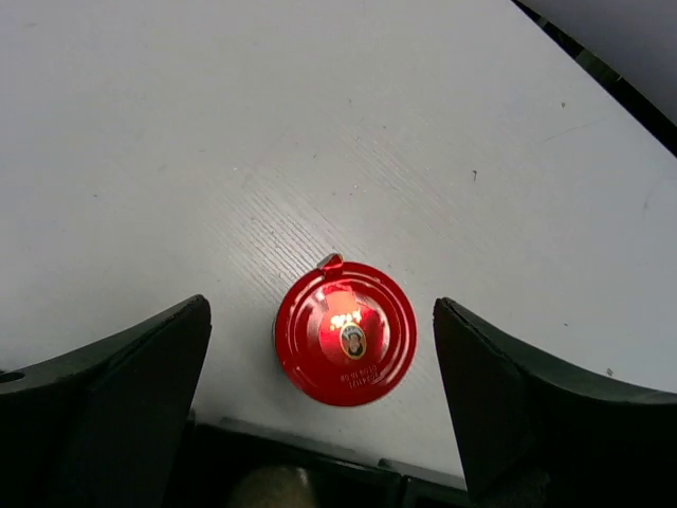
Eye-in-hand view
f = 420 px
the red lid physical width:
6.5 centimetres.
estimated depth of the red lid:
18.7 centimetres.
